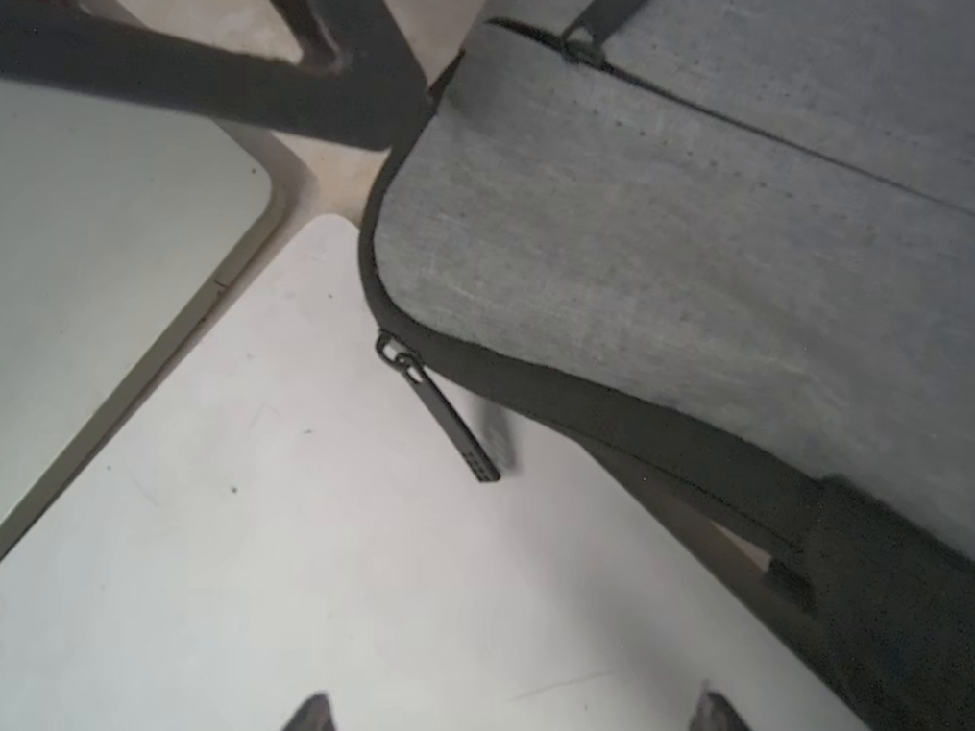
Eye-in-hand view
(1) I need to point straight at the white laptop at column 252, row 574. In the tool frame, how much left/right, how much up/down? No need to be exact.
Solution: left: 7 cm and down: 4 cm
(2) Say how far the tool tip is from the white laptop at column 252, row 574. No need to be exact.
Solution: 10 cm
